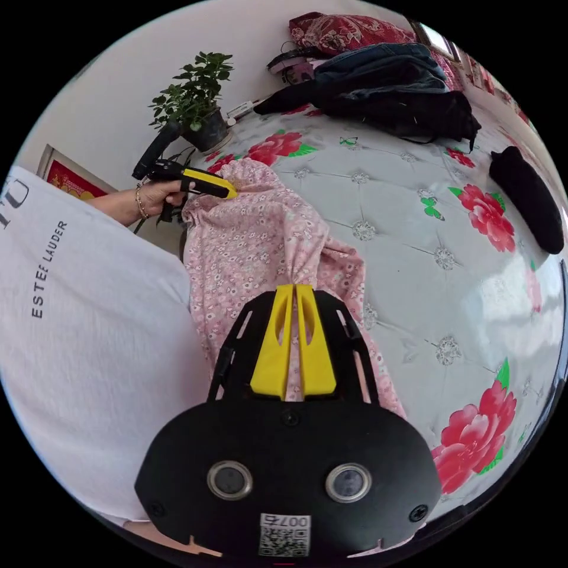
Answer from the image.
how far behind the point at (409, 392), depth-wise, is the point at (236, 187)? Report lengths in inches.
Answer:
6.0 in
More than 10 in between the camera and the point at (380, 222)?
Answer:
no
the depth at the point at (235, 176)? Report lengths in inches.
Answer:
10.9 in
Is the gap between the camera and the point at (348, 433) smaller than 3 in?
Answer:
yes
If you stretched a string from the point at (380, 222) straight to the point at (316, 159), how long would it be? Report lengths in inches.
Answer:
7.7 in
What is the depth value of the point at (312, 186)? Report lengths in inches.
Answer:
9.7 in
